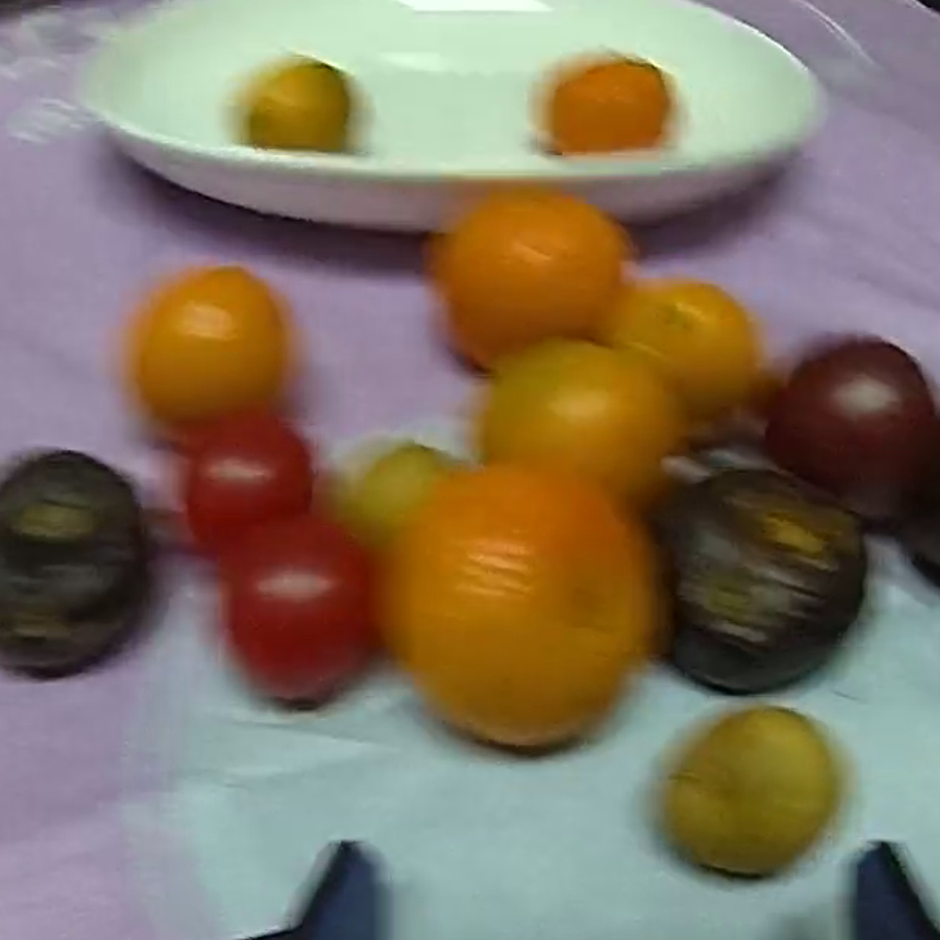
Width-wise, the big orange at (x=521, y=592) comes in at 4.1 cm.
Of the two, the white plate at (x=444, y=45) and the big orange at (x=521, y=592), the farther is the white plate.
